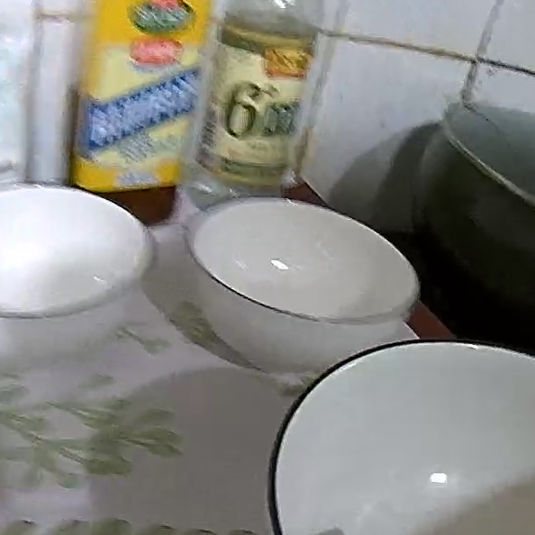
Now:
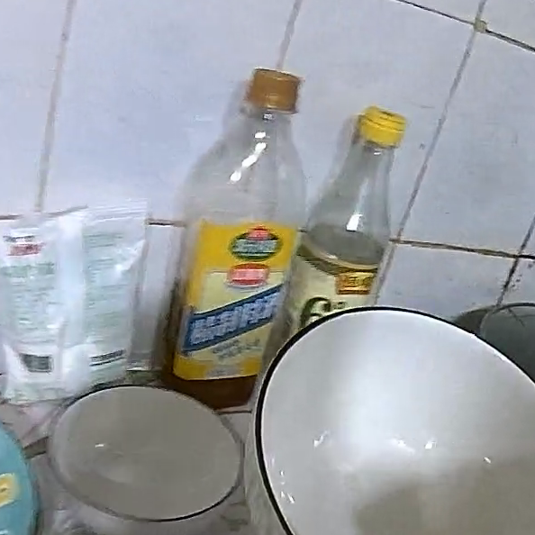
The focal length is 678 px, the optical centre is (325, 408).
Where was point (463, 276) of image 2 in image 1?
[415, 79]
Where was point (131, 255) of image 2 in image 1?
[19, 50]
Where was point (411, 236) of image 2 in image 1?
[351, 30]
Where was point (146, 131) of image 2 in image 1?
out of view
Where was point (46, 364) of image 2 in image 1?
out of view
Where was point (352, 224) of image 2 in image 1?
out of view
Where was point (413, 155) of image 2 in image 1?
out of view
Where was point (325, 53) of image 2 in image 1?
out of view
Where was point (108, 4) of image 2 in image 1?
out of view
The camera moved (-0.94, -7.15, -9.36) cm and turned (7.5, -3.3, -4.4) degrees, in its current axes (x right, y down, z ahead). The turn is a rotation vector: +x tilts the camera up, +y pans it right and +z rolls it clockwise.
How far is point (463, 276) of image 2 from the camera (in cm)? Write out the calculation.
In image 1: (415, 79)
Lens distortion: too large to triangulate
Depth by eye ≈ 63.9 cm
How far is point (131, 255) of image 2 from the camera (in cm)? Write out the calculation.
In image 1: (19, 50)
Lens distortion: too large to triangulate
Depth by eye ≈ 45.7 cm
